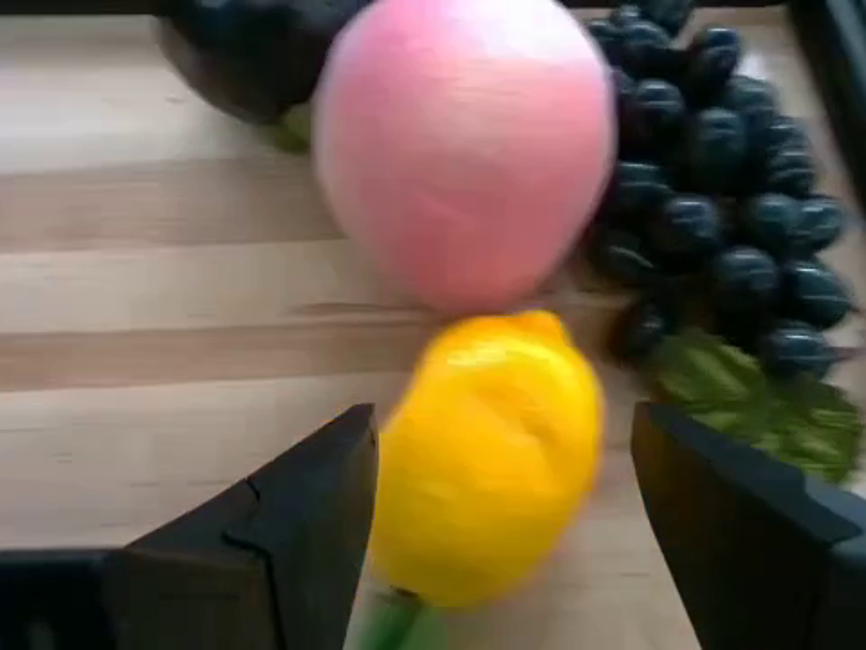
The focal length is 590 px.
To close the gap between the dark round fruit @ x=814, y=295 and the orange-yellow fruit @ x=489, y=436 by moving only the orange-yellow fruit @ x=489, y=436, which way should the arm slide it in the image, left or right?
=> Right
If this photo were mirrored horizontally, would the dark round fruit @ x=814, y=295 appear to the right or left of the orange-yellow fruit @ x=489, y=436?
=> Left
